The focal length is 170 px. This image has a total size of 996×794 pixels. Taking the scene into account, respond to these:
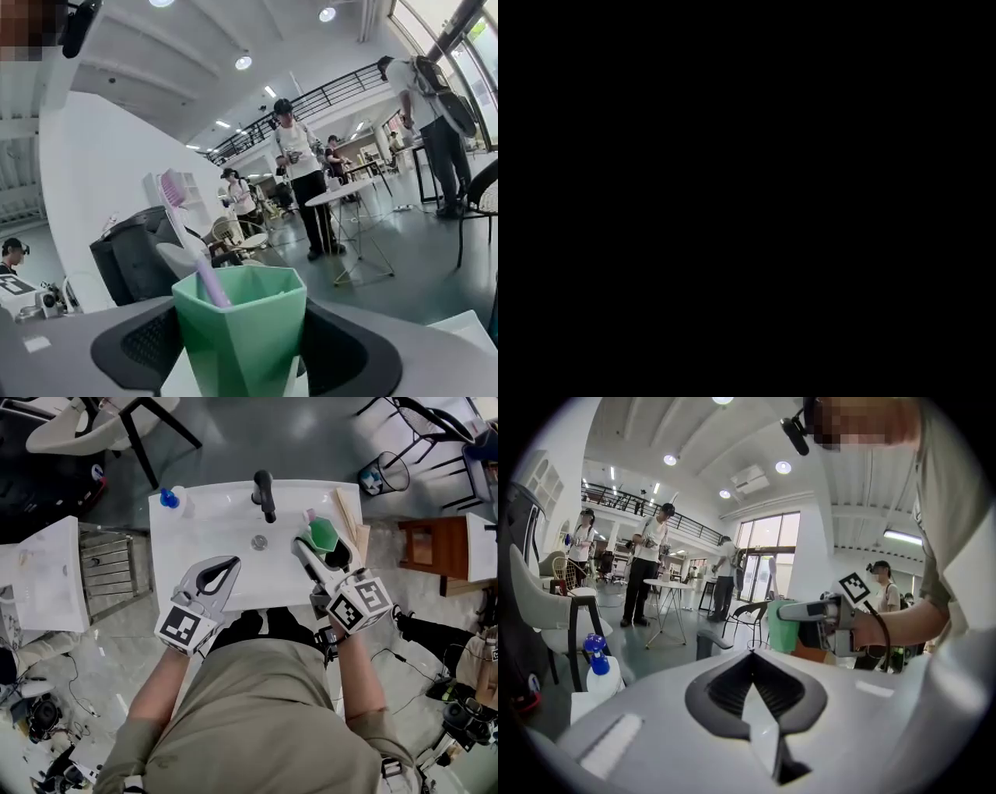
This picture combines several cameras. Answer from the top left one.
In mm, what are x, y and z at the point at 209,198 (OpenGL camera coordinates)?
(-854, -5, -3686)

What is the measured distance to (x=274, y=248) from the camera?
8.281 ft

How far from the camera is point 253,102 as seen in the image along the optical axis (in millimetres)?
6717

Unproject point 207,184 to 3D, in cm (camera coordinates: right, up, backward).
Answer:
(-94.4, 33.4, -386.3)

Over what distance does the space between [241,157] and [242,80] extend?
2.807 metres

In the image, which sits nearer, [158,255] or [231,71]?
[158,255]

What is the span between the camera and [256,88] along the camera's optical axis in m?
5.818

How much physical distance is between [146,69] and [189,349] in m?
6.115

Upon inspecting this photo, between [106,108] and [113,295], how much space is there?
3.049 metres

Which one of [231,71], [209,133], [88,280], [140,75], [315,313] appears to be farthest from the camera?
[209,133]

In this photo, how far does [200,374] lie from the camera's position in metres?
0.064

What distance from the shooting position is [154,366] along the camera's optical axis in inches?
1.85

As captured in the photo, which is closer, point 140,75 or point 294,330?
point 294,330

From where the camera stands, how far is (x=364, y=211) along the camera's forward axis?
2480 millimetres

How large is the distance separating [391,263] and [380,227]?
2.633ft

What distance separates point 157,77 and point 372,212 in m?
6.376

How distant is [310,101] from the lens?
16.680 feet

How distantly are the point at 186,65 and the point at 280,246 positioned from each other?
573.3cm

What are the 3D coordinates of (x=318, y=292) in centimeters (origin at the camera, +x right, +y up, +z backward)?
(52.4, -68.1, -110.5)

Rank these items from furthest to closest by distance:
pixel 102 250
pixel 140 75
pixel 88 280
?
pixel 140 75 > pixel 102 250 > pixel 88 280

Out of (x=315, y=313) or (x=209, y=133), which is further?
(x=209, y=133)

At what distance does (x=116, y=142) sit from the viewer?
2.309 m

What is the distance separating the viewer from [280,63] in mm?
5093
